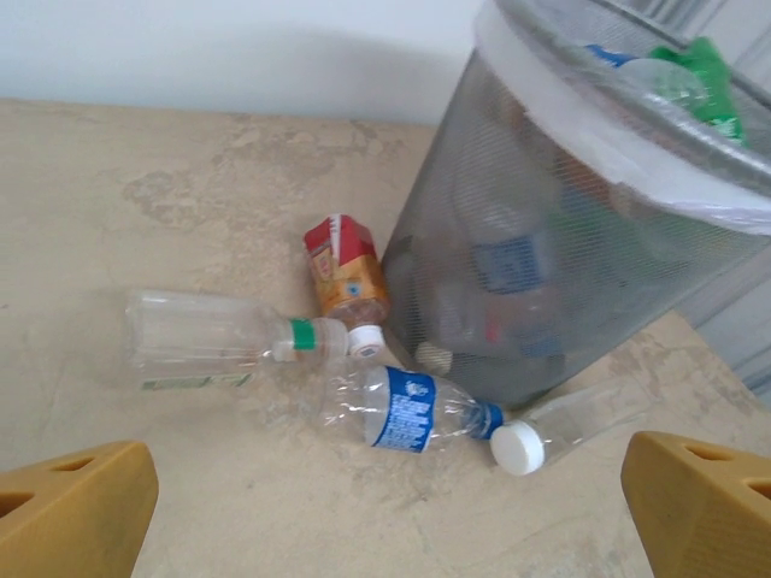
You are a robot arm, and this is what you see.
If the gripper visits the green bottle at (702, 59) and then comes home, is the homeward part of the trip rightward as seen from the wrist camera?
no
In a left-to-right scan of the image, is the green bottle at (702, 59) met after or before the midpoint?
after
